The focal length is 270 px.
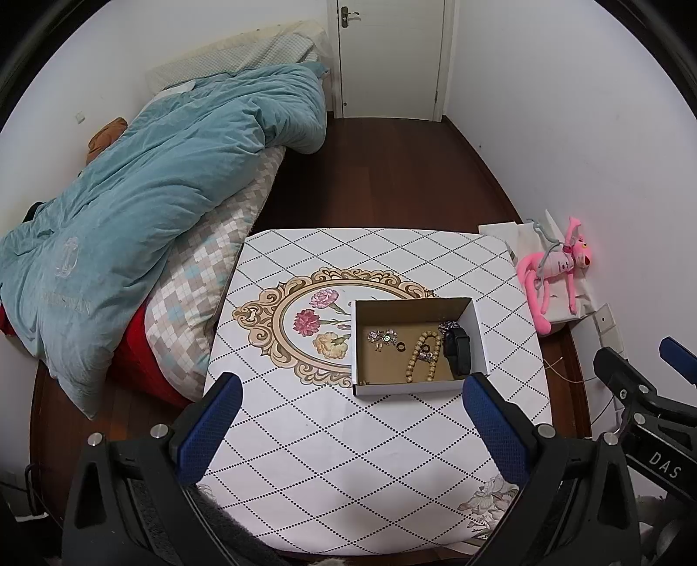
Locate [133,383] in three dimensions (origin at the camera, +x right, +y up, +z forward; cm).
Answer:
(-51.1, -20.7, 44.8)

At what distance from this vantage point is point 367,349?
0.40 metres

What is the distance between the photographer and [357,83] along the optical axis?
1.62 metres

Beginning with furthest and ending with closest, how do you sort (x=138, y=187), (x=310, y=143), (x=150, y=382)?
(x=310, y=143) > (x=150, y=382) > (x=138, y=187)

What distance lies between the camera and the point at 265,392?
1.187ft

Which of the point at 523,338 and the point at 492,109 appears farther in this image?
the point at 492,109

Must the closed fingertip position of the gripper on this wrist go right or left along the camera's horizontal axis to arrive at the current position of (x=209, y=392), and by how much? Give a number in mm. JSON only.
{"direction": "left", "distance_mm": 54}

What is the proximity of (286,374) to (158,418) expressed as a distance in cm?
75.1

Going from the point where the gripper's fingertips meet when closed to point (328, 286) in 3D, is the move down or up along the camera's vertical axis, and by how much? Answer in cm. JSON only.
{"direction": "up", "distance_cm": 5.1}

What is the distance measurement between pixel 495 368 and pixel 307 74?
162.7 centimetres

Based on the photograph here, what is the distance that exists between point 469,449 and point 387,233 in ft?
1.37

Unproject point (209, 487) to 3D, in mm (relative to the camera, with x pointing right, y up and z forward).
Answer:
(-207, -281, 275)

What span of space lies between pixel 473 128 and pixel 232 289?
1.80 metres

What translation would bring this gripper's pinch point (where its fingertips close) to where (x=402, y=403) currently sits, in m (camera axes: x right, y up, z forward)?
(0.072, -0.118, 0.221)

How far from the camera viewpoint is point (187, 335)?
399 mm

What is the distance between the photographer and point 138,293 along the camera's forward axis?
0.36 metres

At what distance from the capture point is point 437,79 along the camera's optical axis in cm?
153.4

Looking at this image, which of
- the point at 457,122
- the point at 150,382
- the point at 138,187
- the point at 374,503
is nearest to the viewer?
the point at 374,503

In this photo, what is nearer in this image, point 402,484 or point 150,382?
point 402,484

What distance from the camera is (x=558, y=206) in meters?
0.77

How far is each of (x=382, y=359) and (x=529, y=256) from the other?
72.9cm

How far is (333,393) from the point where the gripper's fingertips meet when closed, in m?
0.26

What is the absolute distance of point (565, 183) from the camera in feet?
2.28

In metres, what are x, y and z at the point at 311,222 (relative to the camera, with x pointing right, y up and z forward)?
(-0.181, 0.335, 1.186)

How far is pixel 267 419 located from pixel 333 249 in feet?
1.06

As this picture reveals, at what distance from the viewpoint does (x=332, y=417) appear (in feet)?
1.12

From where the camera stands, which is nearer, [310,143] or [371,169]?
[310,143]
